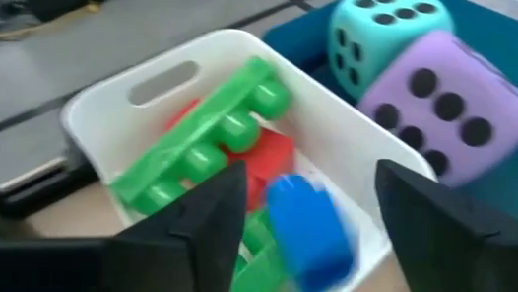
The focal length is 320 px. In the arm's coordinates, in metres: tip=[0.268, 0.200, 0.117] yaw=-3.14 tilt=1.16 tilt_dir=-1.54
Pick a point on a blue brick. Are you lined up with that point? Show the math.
Blue brick: at (307, 226)
Spot straight below the gripper: (316, 235)
Gap right in the picture ≈ -0.004 m
Gap up in the picture ≈ 0.004 m
Picture right, in the arm's axes = (cos(yaw), sin(yaw)) = (cos(-3.14), sin(-3.14)) = (-1.000, -0.002)
Picture up, in the arm's axes = (-sin(yaw), cos(yaw)) = (0.002, -1.000)
Move = gap right × picture right + gap up × picture up = -0.004 × (-1.000, -0.002) + 0.004 × (0.002, -1.000) = (0.004, -0.004) m
Target = tip + move = (0.268, 0.200) + (0.004, -0.004) = (0.272, 0.196) m
Distance to move = √(0.004² + (-0.004)²) = 0.006 m
Lined up (within 0.02 m)? 0.006 < 0.02, so yes
